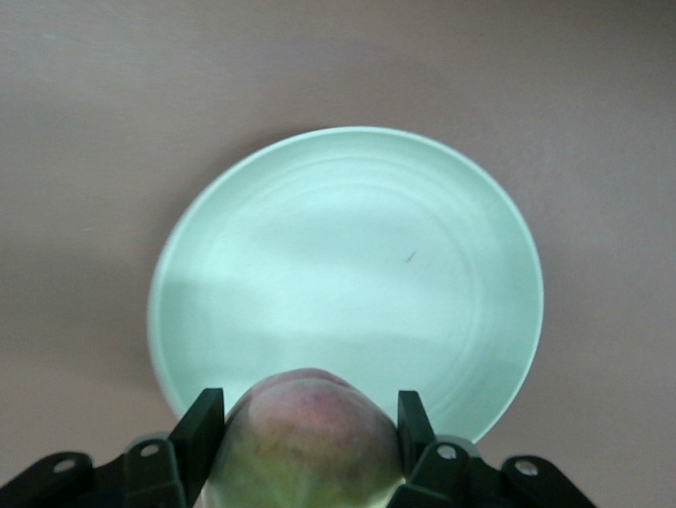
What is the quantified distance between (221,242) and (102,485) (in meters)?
0.14

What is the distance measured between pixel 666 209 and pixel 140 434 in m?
0.38

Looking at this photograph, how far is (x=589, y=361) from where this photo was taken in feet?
0.96

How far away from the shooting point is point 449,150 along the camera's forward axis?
220mm

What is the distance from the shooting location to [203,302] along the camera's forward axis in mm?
241

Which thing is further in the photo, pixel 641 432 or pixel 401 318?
pixel 641 432

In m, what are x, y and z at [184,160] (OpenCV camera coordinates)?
(-0.085, -0.052, 0.231)

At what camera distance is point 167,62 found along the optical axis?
21.8 centimetres

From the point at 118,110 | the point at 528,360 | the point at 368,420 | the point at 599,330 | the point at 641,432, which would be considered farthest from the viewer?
the point at 641,432

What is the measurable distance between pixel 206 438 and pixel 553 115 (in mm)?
251

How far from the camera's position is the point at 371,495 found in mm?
138

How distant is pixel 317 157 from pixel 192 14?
9.7 centimetres

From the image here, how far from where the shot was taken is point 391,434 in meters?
0.15

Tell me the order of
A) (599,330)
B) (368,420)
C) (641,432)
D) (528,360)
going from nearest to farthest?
(368,420)
(528,360)
(599,330)
(641,432)

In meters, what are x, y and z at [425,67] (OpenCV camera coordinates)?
(0.049, -0.105, 0.233)

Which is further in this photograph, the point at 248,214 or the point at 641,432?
the point at 641,432

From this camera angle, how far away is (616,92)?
249mm

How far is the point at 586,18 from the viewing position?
0.24 m

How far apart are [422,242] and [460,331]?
6.6 centimetres

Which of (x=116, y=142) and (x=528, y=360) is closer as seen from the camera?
(x=116, y=142)

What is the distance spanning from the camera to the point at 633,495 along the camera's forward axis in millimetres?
328

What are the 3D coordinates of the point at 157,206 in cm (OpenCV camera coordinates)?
(-10.2, -2.7, 23.5)

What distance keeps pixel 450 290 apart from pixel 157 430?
210mm
